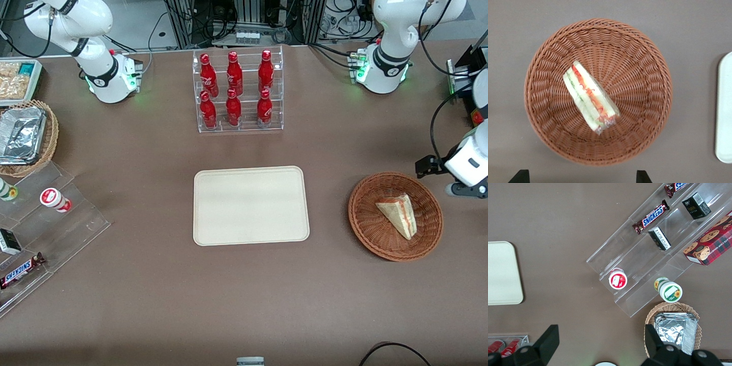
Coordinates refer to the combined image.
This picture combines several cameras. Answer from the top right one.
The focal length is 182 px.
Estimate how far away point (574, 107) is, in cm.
40.2
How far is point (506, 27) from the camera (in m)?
0.375
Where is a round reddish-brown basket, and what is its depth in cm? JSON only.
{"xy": [643, 126], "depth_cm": 39.9}
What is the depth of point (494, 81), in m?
0.402
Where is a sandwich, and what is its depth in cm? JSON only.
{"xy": [589, 103], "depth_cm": 30.6}
